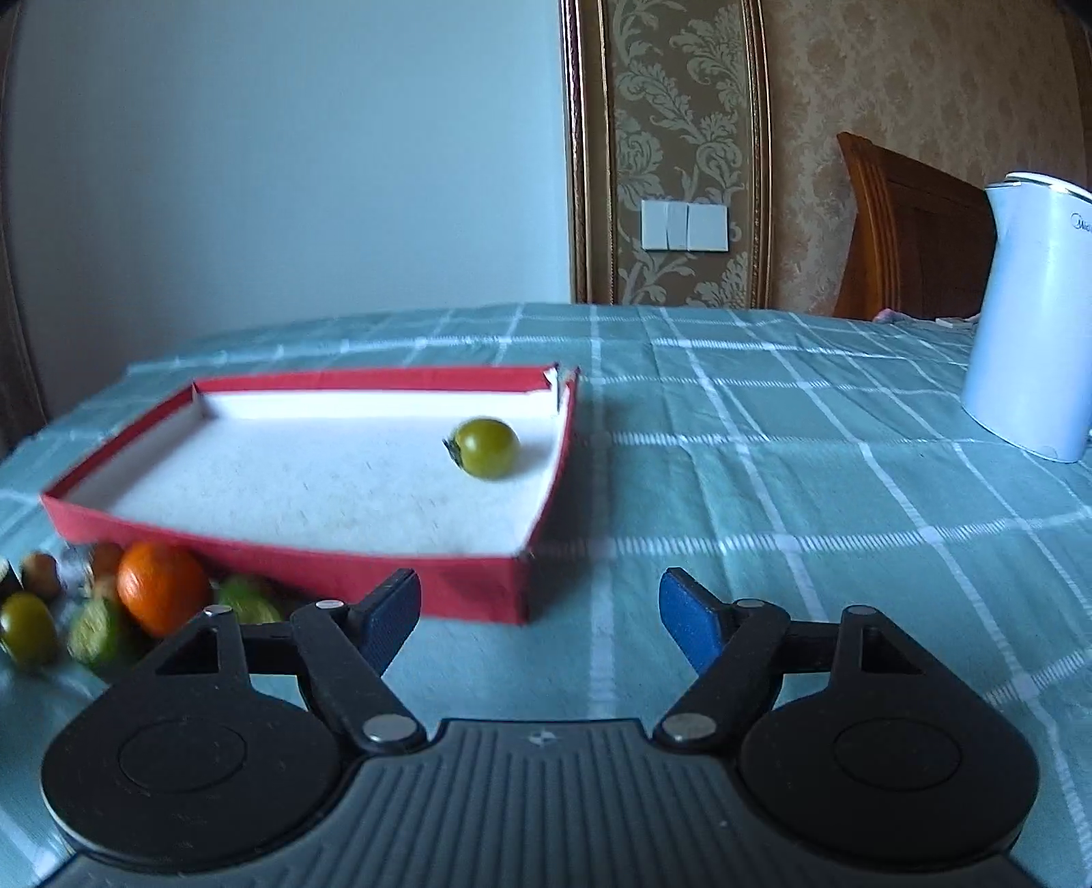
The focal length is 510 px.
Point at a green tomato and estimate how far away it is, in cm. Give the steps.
Position in the image: (483, 448)
Edges: (462, 424), (509, 471)
Apparent span = √((509 − 462)² + (471 − 424)²) = 66 px
Actual span ≈ 3.4 cm
Distance from the camera = focal length × actual span ÷ apparent span = 510 × 3.4 ÷ 66 = 26.3 cm
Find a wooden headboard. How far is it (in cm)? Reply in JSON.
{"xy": [923, 229], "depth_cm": 84.0}
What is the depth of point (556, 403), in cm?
33.2
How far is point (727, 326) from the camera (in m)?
0.534
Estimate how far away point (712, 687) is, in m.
0.065
